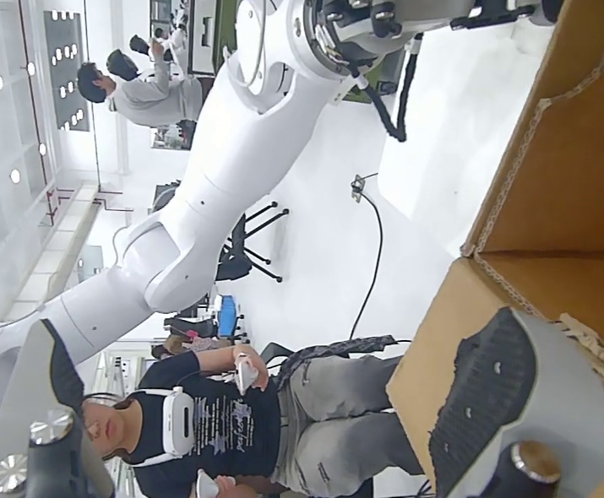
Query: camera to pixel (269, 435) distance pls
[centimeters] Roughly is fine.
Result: ~107 centimeters
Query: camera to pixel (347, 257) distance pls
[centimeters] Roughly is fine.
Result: ~225 centimeters
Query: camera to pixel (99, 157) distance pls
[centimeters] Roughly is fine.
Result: ~603 centimeters
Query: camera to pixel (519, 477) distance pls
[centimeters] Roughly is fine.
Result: ~7 centimeters
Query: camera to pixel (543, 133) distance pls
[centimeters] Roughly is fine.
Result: ~21 centimeters
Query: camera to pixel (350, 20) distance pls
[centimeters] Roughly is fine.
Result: ~25 centimeters
